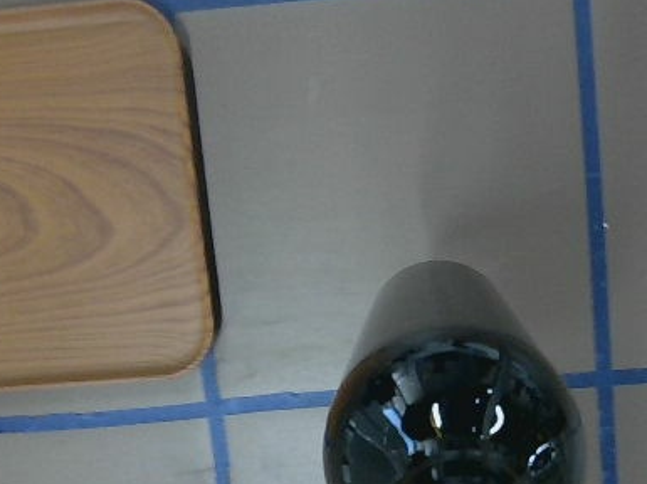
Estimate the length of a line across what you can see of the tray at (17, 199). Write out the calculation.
True size ≈ 22.3 cm
Opposite edges: (17, 9), (45, 383)
Apparent size = √((45 − 17)² + (383 − 9)²) = 375 px
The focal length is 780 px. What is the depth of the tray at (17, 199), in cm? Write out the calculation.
Depth = focal length × true size ÷ apparent size = 780 × 22.3 ÷ 375 = 46.4 cm
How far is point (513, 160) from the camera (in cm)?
46.1
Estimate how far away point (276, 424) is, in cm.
48.5
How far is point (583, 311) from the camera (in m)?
0.471
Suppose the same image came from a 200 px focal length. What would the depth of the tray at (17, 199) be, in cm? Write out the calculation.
Depth = focal length × true size ÷ apparent size = 200 × 22.3 ÷ 375 = 11.9 cm
